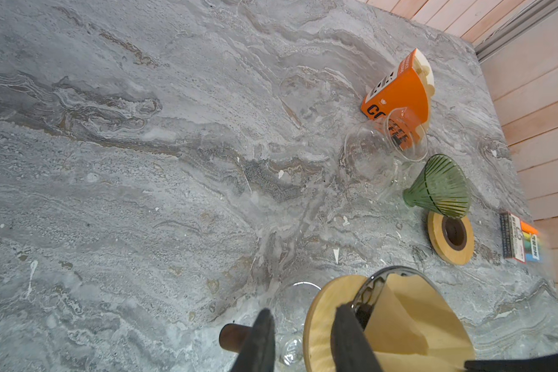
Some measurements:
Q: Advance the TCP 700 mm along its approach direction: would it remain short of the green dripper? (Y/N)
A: N
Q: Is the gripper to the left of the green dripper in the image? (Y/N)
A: Y
